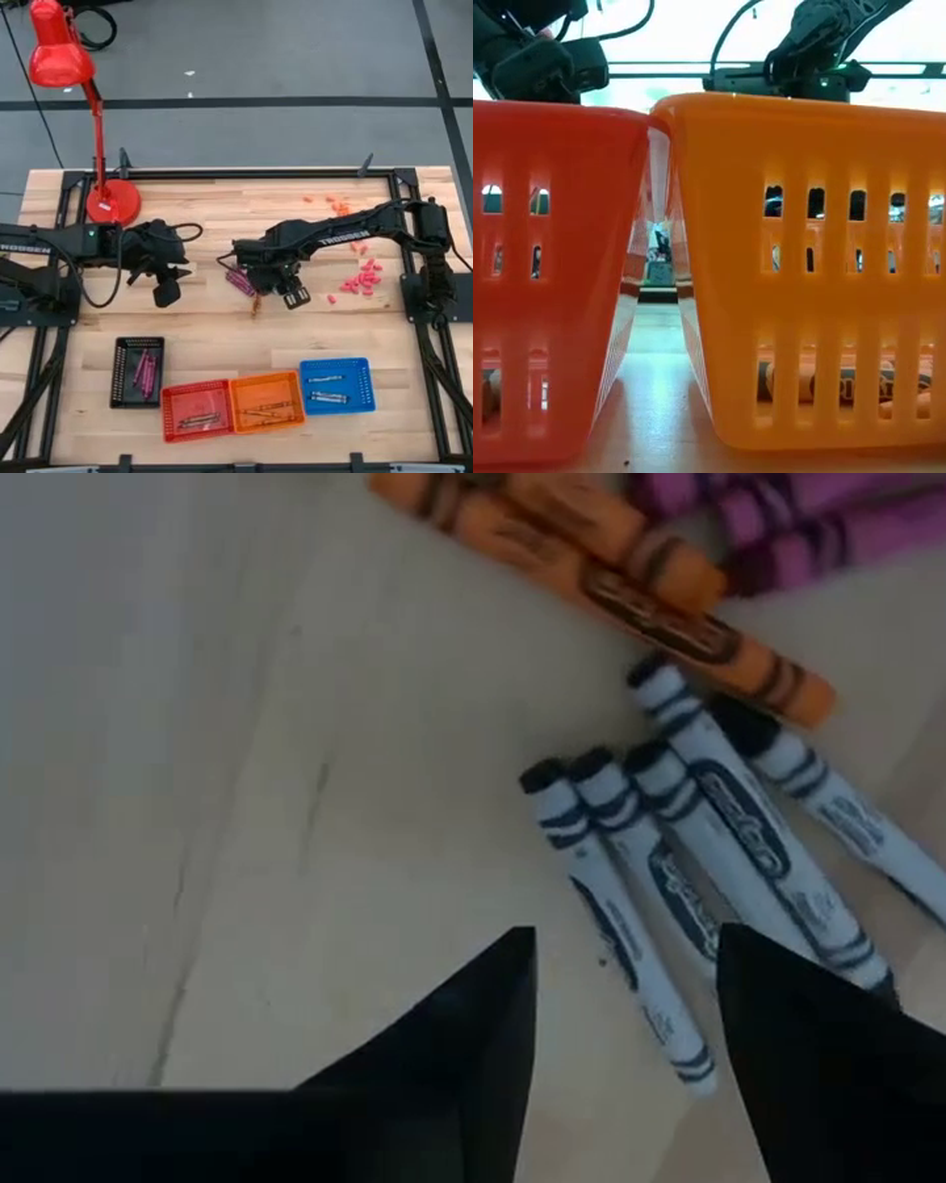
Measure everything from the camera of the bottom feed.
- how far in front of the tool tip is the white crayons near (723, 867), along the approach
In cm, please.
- Approximately 1.8 cm
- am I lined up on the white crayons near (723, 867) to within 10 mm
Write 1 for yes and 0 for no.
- 0
